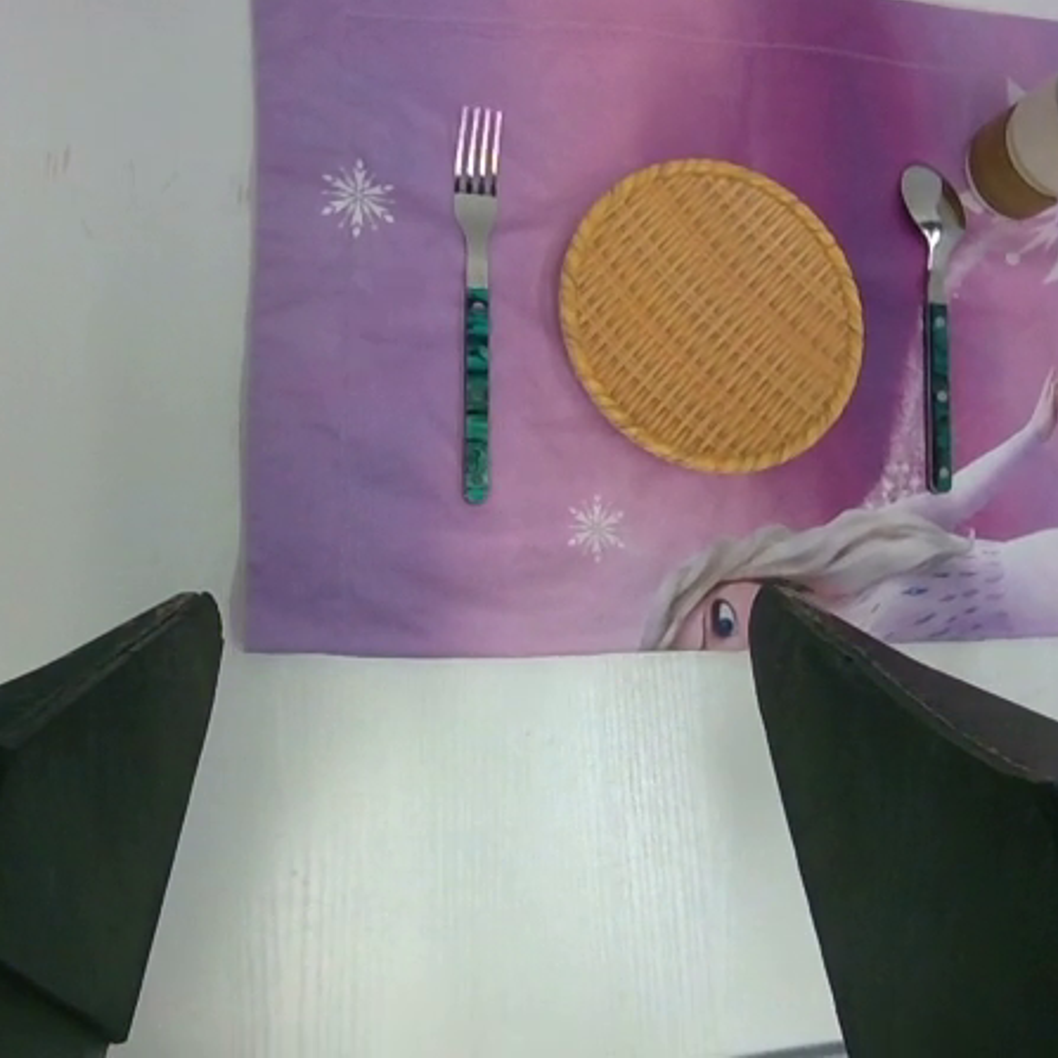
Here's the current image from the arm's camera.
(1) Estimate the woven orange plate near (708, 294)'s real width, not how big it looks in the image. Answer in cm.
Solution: Maybe 17.7 cm.
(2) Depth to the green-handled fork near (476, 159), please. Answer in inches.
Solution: The camera is 20.1 in from the green-handled fork near (476, 159).
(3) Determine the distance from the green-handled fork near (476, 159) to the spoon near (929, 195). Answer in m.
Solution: Estimated: 0.286 m.
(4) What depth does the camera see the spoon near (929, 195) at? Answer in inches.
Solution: About 22.4 in from the camera.
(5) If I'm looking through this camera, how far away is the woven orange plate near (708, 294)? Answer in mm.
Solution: It's about 524 mm away.
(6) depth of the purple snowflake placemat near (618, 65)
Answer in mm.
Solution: The purple snowflake placemat near (618, 65) sits about 540 mm away.
